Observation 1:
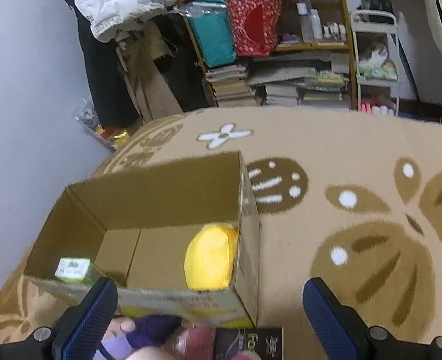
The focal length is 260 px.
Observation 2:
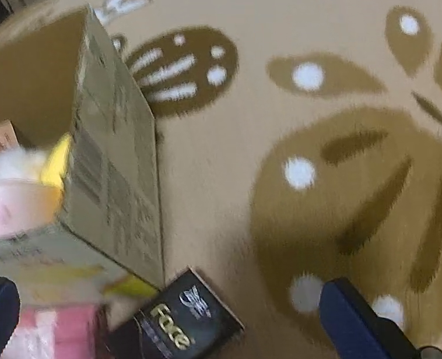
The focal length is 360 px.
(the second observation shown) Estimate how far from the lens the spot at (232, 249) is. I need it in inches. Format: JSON {"value_in": 8.5}
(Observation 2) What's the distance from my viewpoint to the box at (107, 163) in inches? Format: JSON {"value_in": 6.4}
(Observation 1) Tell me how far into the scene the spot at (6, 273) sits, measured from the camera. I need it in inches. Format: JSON {"value_in": 34.8}
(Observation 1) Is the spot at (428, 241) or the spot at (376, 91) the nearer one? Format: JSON {"value": "spot at (428, 241)"}
